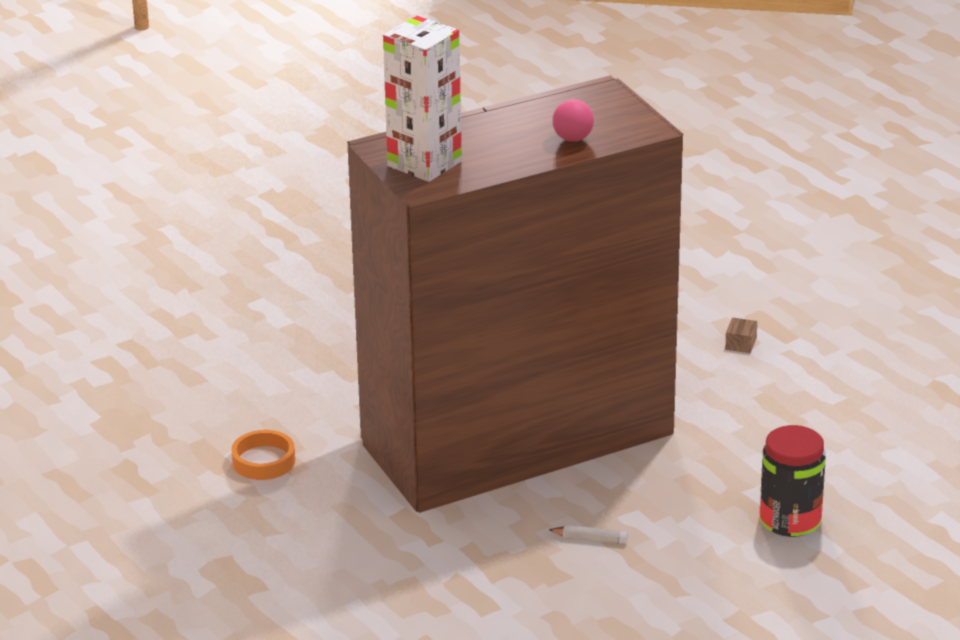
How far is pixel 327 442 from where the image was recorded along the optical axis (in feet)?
13.12

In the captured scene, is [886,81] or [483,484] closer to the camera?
[483,484]

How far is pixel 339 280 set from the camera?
14.350ft

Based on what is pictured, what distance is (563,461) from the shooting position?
12.894 ft

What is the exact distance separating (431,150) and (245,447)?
2.017ft

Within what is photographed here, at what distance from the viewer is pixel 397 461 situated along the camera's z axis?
387.1 cm

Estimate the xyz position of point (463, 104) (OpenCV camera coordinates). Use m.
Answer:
(-0.029, -0.384, 4.864)

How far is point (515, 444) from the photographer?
3.87 m

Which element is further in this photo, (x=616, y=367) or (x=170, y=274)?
(x=170, y=274)

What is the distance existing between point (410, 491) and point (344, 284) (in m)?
0.60

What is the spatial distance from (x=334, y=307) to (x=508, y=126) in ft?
2.15

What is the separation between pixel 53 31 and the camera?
16.821 ft

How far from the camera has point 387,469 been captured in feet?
12.86

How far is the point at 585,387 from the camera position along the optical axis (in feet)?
12.73

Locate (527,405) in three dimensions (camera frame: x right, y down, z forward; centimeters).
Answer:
(6.7, 12.0, 384.6)

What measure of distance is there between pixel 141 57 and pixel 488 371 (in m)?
1.51

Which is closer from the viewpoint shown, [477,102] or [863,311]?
[863,311]
